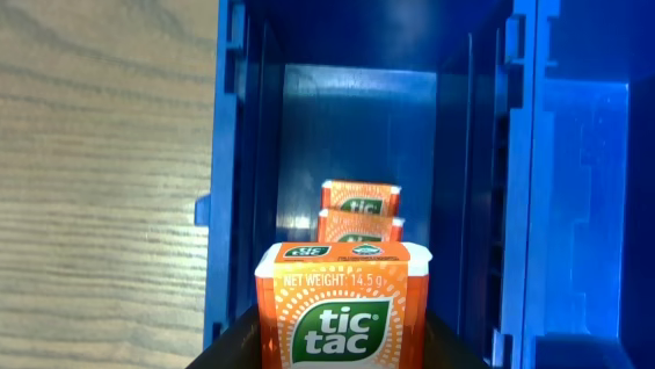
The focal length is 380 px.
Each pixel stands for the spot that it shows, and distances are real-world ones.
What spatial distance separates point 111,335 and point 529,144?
0.21 m

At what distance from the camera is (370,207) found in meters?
0.16

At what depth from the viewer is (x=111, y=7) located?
202 millimetres

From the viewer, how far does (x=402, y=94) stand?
0.19 m

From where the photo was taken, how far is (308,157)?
19.3 cm

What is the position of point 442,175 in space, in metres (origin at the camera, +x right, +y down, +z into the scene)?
(0.055, -0.004, 0.179)

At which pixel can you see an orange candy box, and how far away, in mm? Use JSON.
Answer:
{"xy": [343, 318], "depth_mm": 76}

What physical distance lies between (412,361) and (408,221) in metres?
0.12

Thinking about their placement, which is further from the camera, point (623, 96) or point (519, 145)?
point (623, 96)

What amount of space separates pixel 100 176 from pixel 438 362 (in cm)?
19.6

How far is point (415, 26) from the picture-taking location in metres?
0.15

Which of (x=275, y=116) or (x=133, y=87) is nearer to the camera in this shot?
(x=275, y=116)

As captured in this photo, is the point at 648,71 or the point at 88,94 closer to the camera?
the point at 648,71

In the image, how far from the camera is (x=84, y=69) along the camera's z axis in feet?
0.66

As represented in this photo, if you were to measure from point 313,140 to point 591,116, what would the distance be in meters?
0.15

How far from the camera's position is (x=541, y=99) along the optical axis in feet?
0.37

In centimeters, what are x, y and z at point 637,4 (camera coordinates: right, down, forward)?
(10.3, -6.0, 12.3)

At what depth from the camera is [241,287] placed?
0.13 m
